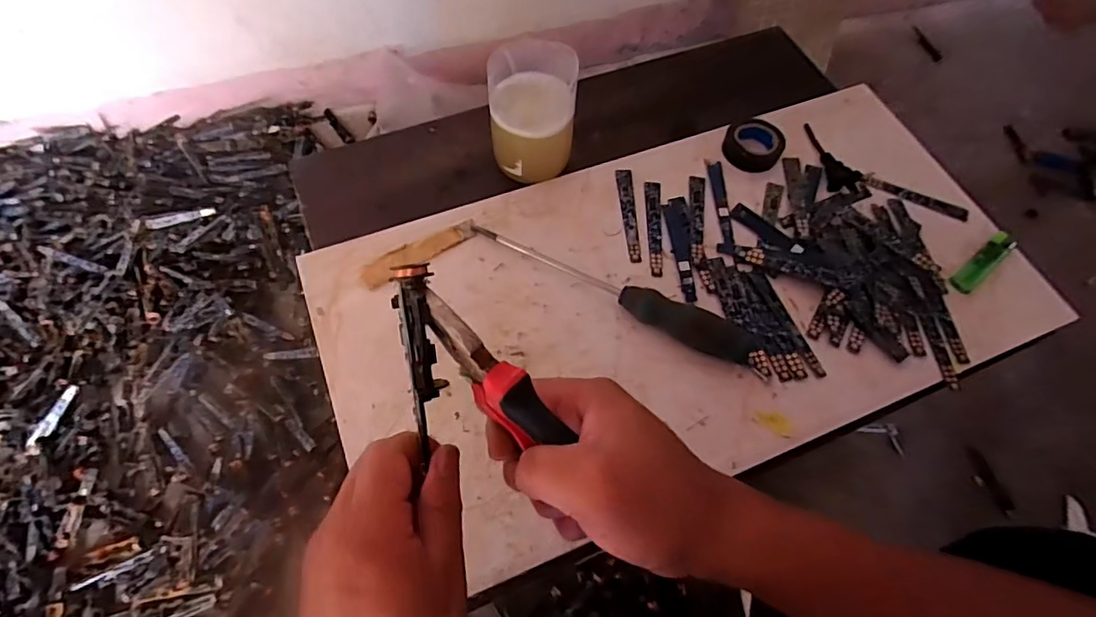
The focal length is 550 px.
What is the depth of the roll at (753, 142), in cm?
53.6
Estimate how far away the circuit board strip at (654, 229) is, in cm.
50.0
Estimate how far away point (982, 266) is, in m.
0.484
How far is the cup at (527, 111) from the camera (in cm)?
49.4
